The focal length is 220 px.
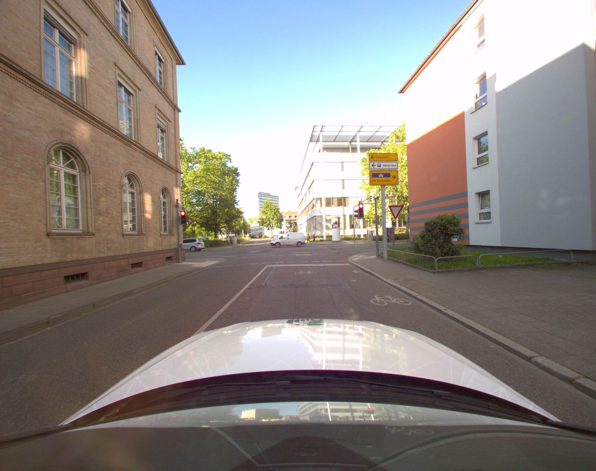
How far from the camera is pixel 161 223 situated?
12998 mm

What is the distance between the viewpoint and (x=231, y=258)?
1644 cm

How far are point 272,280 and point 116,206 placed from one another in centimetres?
723

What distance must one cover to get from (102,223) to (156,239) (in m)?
3.70

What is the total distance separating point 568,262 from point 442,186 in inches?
288

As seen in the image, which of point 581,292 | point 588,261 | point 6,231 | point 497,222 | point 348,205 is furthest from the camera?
point 348,205

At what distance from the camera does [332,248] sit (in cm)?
2171

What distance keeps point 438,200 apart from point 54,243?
17691 mm

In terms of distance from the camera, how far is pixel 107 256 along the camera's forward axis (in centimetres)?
853

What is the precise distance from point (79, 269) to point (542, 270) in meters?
14.6

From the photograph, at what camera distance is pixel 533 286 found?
5.24 m

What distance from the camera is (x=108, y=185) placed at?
8697 mm

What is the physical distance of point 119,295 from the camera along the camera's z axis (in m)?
6.40

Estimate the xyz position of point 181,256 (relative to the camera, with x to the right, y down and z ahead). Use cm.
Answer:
(-788, 146, 1464)

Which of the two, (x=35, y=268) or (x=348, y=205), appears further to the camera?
(x=348, y=205)

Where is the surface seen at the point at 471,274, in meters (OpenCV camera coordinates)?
(5.34, 1.25, 7.05)

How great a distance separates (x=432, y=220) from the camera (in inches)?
343

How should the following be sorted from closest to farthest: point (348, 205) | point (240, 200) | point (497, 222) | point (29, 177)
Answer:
point (29, 177) < point (497, 222) < point (240, 200) < point (348, 205)

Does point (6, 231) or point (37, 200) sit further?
point (37, 200)

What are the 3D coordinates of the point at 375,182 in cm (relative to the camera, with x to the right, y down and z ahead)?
(366, -254, 1112)

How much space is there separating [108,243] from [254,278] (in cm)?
587

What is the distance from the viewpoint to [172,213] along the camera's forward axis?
13.8 m

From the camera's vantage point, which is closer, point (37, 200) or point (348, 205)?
point (37, 200)
